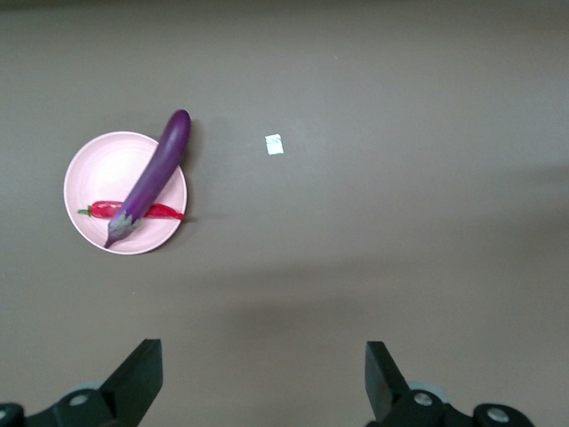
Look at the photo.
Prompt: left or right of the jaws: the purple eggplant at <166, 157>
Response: left

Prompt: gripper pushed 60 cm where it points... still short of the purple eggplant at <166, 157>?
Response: no

